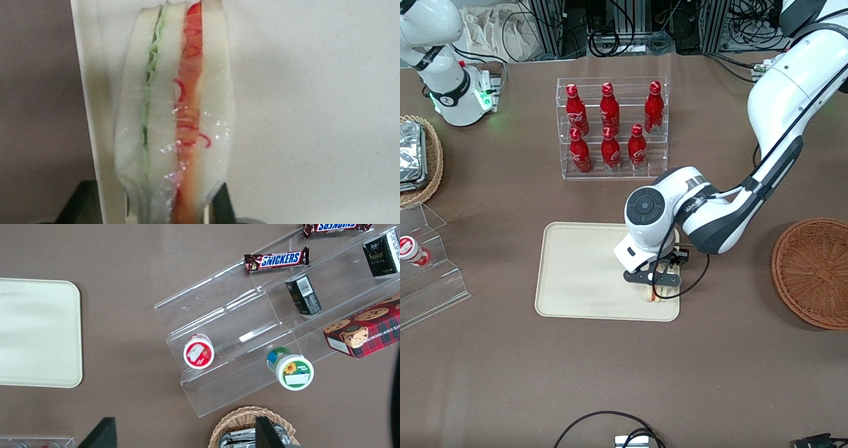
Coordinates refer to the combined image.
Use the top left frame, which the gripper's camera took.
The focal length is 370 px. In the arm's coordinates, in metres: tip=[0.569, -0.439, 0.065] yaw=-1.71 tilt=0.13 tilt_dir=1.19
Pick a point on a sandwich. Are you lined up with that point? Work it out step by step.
Sandwich: pixel (175, 133)
Spot straight below the gripper: (154, 197)
Gap right in the picture ≈ 0.012 m
Gap up in the picture ≈ 0.033 m
Picture right, in the arm's axes = (cos(yaw), sin(yaw)) = (cos(-1.71), sin(-1.71)) = (-0.139, -0.990)
Picture up, in the arm's axes = (-sin(yaw), cos(yaw)) = (0.990, -0.139)
Move = gap right × picture right + gap up × picture up = 0.012 × (-0.139, -0.990) + 0.033 × (0.990, -0.139) = (0.031, -0.016) m
New position = tip + move = (0.569, -0.439) + (0.031, -0.016) = (0.600, -0.455) m
Distance to move = √(0.031² + (-0.016)²) = 0.035 m
Lined up (within 0.02 m)? 0.035 ≥ 0.02, so no
